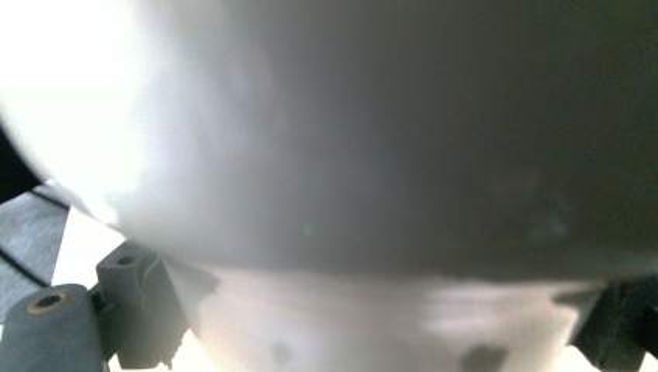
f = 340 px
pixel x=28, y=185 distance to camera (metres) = 1.29
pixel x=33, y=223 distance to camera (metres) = 1.39
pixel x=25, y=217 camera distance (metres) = 1.42
